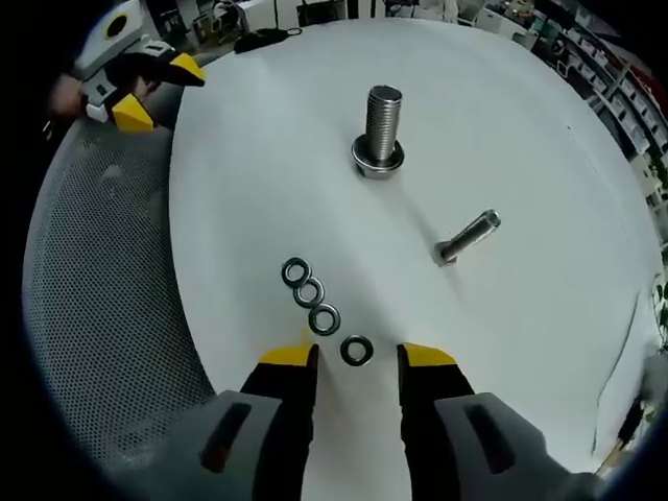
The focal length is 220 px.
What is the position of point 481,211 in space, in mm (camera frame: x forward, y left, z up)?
(150, -103, 30)

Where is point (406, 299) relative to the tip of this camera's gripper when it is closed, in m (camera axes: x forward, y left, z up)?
(0.005, -0.024, 0.024)

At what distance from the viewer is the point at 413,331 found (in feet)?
0.42

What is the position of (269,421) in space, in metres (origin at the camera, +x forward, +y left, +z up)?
(0.049, 0.025, -0.053)

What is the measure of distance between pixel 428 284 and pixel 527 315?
9.3 centimetres

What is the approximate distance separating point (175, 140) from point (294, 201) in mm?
212

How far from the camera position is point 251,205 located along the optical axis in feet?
0.51

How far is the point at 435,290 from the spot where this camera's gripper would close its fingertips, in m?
0.05

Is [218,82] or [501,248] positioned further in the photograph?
[218,82]

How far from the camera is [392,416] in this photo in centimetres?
11.0

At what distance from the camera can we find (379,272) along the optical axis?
0.14 meters

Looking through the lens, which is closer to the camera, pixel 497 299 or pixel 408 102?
pixel 497 299

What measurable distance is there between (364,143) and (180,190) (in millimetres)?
178

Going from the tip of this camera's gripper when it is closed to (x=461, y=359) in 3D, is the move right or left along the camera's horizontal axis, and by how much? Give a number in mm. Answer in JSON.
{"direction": "right", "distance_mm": 63}

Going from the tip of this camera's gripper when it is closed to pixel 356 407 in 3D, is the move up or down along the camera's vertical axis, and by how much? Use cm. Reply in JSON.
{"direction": "down", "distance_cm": 4.5}

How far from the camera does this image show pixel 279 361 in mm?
85

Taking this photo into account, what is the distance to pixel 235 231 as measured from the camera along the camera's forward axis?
0.486 ft

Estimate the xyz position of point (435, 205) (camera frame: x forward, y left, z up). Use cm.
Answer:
(15.2, -6.3, 3.2)

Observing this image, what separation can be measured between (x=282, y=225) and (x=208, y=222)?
2.66 inches

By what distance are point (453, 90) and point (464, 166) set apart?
5.38 inches

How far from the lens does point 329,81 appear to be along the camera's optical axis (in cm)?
20.3

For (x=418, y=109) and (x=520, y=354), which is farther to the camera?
(x=418, y=109)

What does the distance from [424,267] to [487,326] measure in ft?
0.21

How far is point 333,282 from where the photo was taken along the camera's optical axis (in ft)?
0.45

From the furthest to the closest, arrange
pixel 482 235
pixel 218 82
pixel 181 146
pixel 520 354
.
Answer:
1. pixel 218 82
2. pixel 181 146
3. pixel 520 354
4. pixel 482 235

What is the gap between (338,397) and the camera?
0.12m

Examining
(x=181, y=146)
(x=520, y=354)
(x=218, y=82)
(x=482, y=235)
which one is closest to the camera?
(x=482, y=235)
